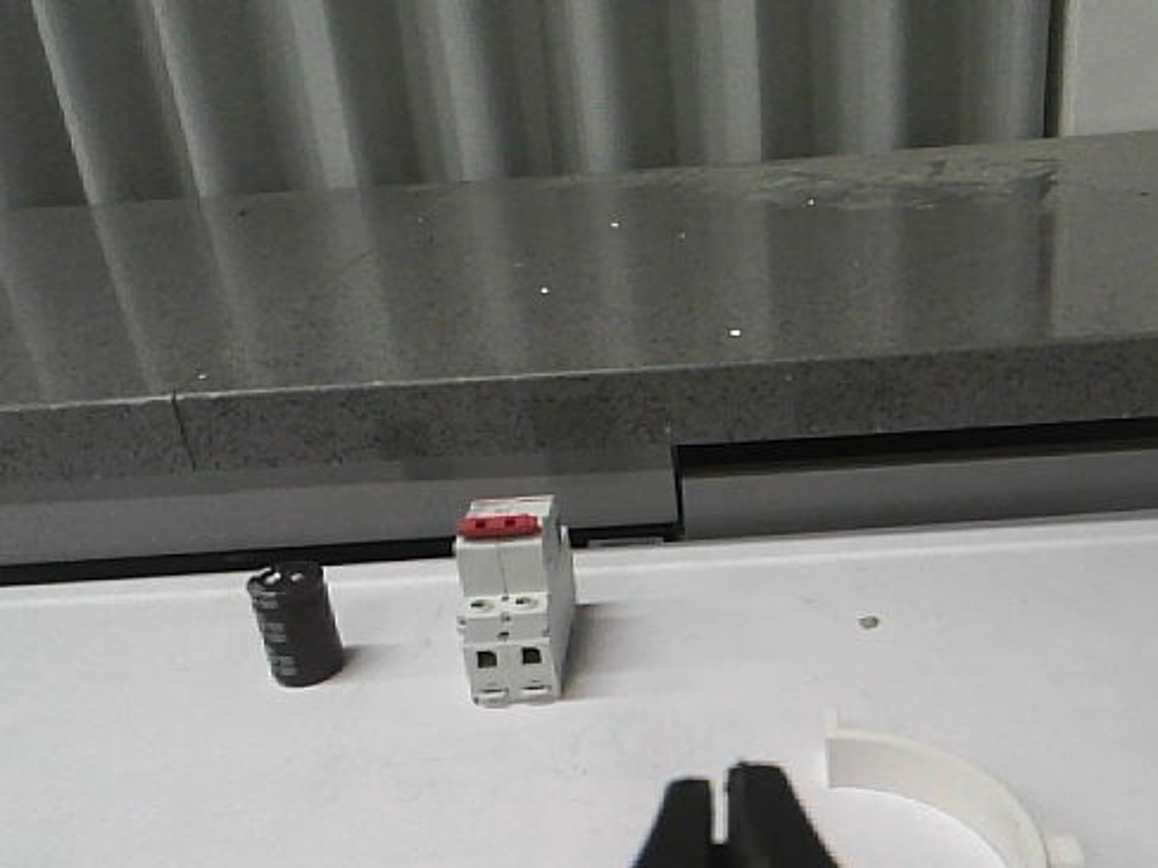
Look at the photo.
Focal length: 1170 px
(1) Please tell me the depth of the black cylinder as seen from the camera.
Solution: Around 48.4 centimetres
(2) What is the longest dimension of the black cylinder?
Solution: Around 5.3 centimetres
